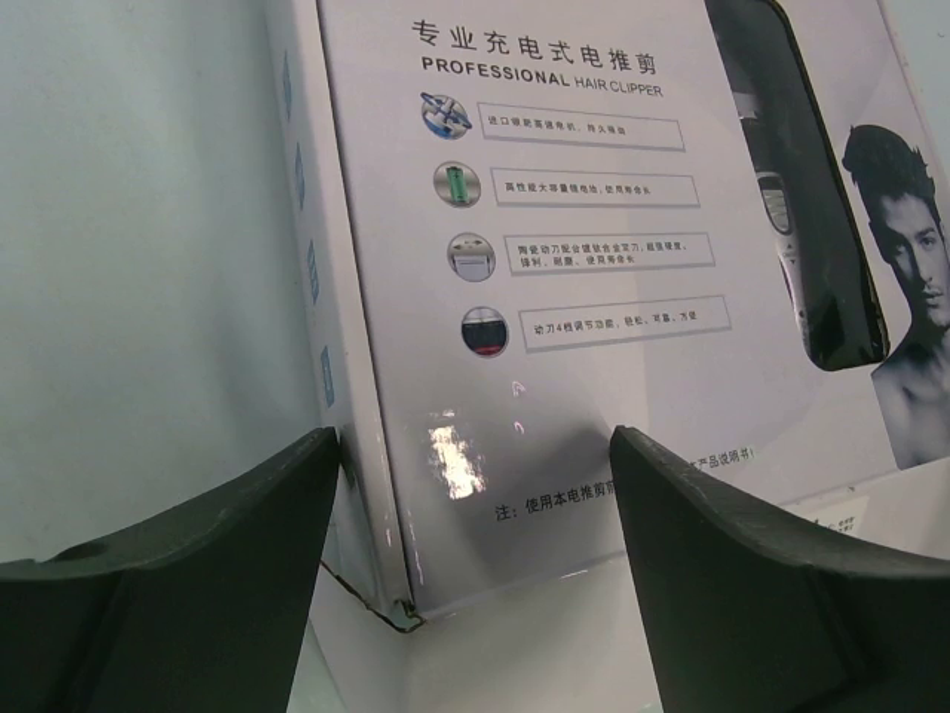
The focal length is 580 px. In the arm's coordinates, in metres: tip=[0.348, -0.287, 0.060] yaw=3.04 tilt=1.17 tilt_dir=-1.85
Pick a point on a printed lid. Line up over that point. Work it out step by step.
Printed lid: at (564, 223)
Going straight down, the gripper lands at: (480, 434)
Error right in the picture ≈ 0.019 m
Error up in the picture ≈ 0.057 m
Picture right, in the arm's axes = (cos(yaw), sin(yaw)) = (cos(3.04), sin(3.04)) = (-0.995, 0.101)
Picture up, in the arm's axes = (-sin(yaw), cos(yaw)) = (-0.101, -0.995)
Move = error right · picture right + error up · picture up = 0.019 · (-0.995, 0.101) + 0.057 · (-0.101, -0.995) = (-0.025, -0.055) m
Target = tip + move = (0.348, -0.287) + (-0.025, -0.055) = (0.323, -0.342) m
Distance to move = √((-0.025)² + (-0.055)²) = 0.060 m
Lined up already (within 0.02 m)? 0.060 ≥ 0.02, so no
